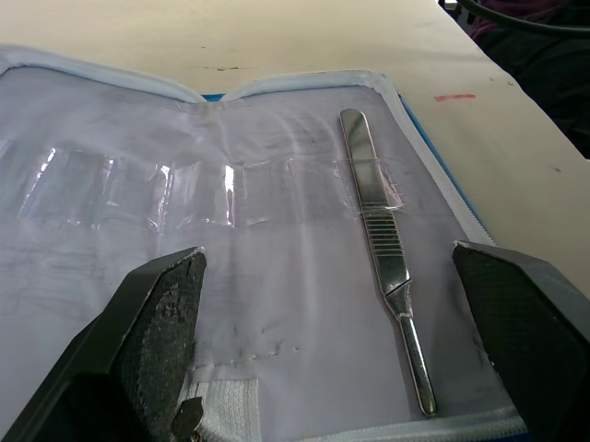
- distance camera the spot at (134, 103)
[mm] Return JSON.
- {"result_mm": 155}
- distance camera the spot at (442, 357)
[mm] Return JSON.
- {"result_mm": 81}
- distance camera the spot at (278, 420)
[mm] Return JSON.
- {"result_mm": 74}
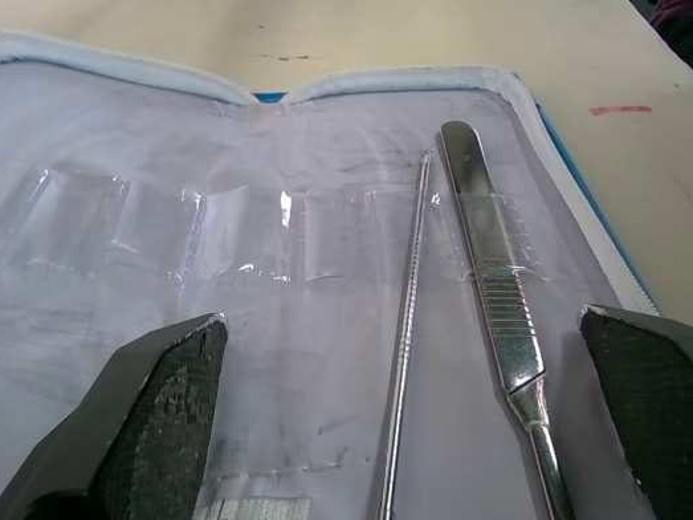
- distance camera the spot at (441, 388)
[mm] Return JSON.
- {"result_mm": 92}
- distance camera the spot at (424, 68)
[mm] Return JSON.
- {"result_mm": 172}
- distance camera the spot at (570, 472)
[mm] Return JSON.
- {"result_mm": 82}
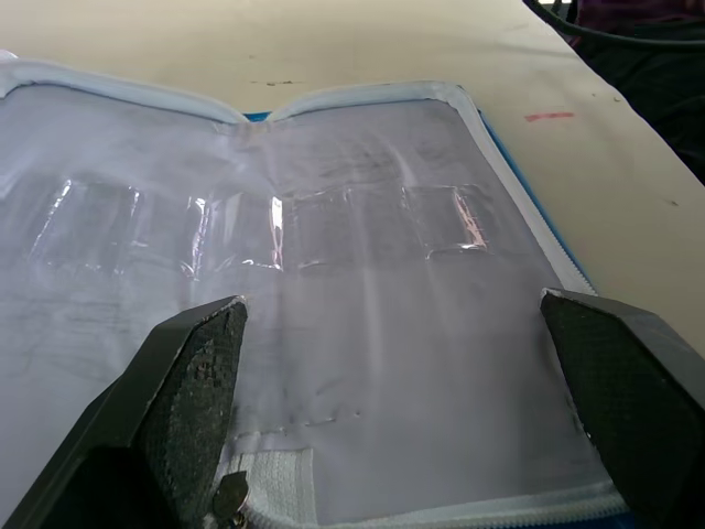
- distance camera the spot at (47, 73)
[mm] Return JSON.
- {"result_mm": 157}
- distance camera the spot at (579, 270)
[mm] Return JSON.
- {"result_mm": 108}
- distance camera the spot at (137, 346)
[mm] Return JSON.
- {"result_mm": 94}
